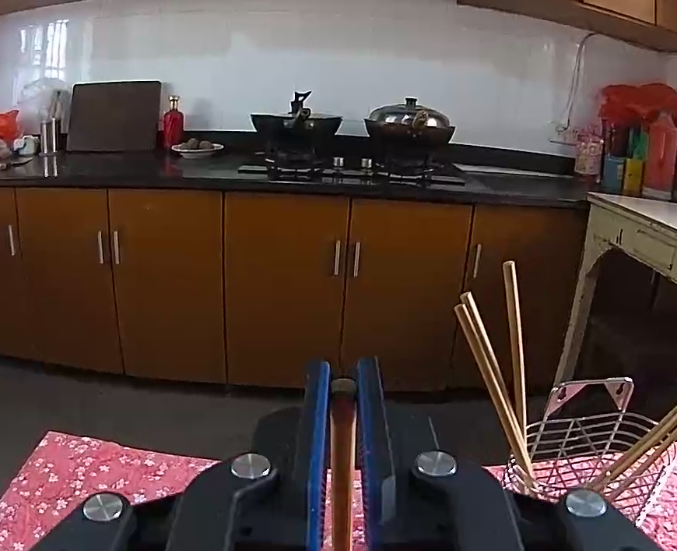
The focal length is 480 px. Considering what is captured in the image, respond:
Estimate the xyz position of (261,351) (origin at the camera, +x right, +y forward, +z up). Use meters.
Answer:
(-0.254, 1.558, -0.249)

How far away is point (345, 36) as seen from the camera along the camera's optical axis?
68.69 inches

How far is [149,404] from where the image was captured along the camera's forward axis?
1.499 meters

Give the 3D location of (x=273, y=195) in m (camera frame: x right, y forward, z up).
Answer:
(-0.190, 1.379, 0.232)

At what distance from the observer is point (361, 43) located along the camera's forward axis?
1.756 m

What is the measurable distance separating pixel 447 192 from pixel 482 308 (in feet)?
1.341

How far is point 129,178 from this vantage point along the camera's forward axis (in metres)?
1.356

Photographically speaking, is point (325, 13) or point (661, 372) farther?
point (325, 13)

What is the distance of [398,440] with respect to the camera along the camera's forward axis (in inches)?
3.50

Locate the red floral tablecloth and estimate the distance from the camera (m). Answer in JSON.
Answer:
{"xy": [64, 475], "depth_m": 0.397}

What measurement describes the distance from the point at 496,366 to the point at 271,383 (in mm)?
1379

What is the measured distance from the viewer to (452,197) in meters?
1.402

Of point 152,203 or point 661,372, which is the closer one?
point 661,372

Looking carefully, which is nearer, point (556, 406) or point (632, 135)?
point (556, 406)

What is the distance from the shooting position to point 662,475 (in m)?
0.433

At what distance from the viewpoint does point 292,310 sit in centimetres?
150.9

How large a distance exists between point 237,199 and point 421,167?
0.651m

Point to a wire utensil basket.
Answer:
[577,450]

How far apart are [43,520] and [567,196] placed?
63.57 inches
